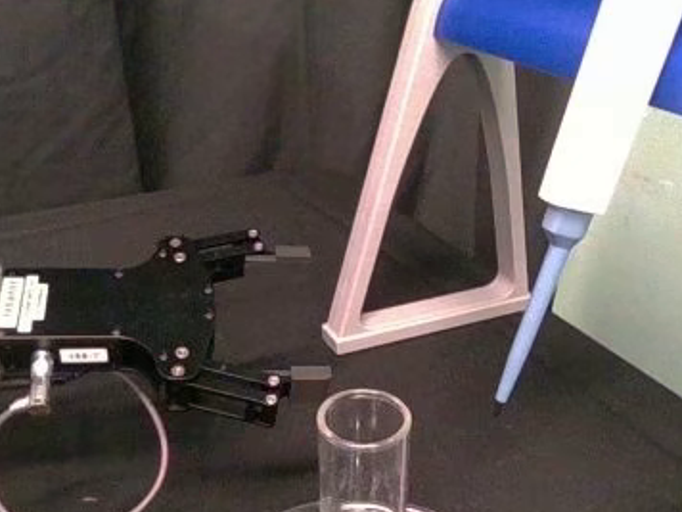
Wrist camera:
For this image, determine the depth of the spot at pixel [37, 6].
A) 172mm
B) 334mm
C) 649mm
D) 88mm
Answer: C
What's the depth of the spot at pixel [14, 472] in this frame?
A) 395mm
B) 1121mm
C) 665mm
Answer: A
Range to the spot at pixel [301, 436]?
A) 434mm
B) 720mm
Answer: A
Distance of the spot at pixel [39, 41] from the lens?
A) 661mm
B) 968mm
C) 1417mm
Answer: A
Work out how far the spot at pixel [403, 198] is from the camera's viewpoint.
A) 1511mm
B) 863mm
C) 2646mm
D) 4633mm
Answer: B
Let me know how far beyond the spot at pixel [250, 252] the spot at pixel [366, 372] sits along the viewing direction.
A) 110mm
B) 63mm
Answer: A
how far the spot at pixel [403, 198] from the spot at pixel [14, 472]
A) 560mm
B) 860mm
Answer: A
